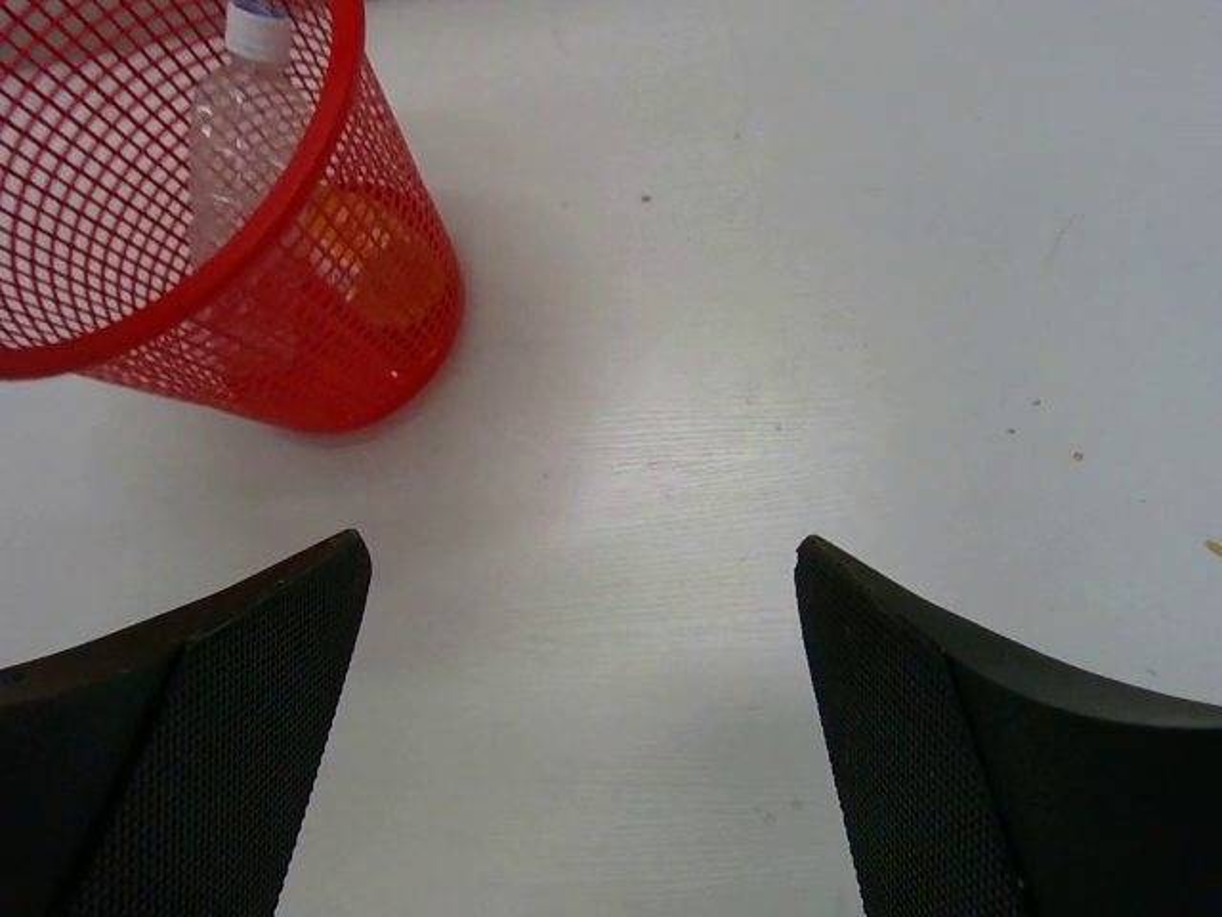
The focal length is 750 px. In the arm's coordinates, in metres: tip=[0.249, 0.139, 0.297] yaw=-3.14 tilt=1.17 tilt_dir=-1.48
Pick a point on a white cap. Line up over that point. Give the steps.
White cap: pixel (256, 27)
Where the gripper would land: (704, 633)
Gap right in the image ≈ -0.203 m
Gap up in the image ≈ 0.289 m
Image right, in the arm's axes = (cos(yaw), sin(yaw)) = (cos(-3.14), sin(-3.14)) = (-1.000, -0.002)
Image up, in the arm's axes = (-sin(yaw), cos(yaw)) = (0.002, -1.000)
Move = gap right × image right + gap up × image up = -0.203 × (-1.000, -0.002) + 0.289 × (0.002, -1.000) = (0.204, -0.289) m
Target = tip + move = (0.249, 0.139) + (0.204, -0.289) = (0.453, -0.150) m
Length of the move = √(0.204² + (-0.289)²) = 0.354 m
Lined up before the move (within 0.02 m)? 0.354 ≥ 0.02, so no
